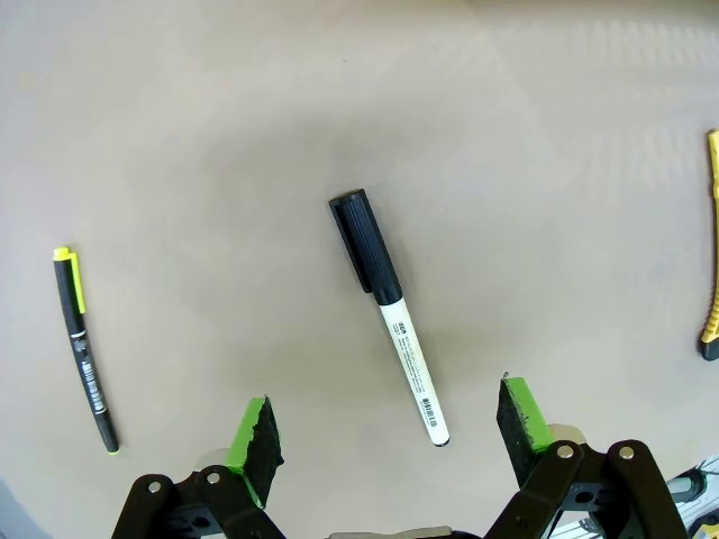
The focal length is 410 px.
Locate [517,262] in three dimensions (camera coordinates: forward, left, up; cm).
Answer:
(18.0, -7.4, 0.5)

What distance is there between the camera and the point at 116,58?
153 mm

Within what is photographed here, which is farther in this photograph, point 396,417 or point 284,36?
point 396,417

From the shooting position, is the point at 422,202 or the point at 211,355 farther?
the point at 211,355

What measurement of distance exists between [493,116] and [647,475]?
0.15 meters

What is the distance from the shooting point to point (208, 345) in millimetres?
192

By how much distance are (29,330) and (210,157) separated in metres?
0.17

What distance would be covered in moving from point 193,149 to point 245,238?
0.155 ft

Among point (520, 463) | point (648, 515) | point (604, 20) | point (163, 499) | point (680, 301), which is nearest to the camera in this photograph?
point (648, 515)

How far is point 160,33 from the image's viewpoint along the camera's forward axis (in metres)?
0.15

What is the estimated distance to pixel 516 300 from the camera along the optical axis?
185mm

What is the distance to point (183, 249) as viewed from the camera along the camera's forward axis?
0.587 feet

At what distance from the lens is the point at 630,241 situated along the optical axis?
0.18m

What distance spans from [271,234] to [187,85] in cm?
7.9

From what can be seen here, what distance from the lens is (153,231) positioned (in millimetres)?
177

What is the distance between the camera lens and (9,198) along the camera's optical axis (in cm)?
17.1

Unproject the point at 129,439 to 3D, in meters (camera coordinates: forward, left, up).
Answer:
(0.212, 0.143, -0.105)
